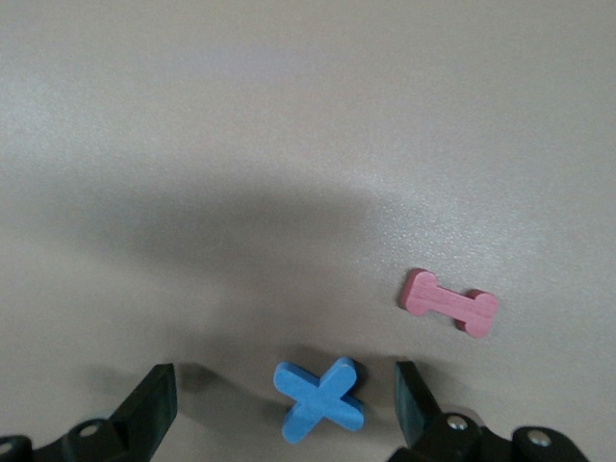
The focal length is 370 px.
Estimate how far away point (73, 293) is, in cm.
14.9
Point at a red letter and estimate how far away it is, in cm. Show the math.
Pixel: (449, 301)
Opposite edges: (402, 286), (493, 319)
Apparent span = √((493 − 402)² + (319 − 286)²) = 97 px
Physical span ≈ 3.6 cm
Distance = focal length × physical span ÷ apparent span = 370 × 3.6 ÷ 97 = 13.7 cm
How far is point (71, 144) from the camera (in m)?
0.148
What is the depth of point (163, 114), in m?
0.147
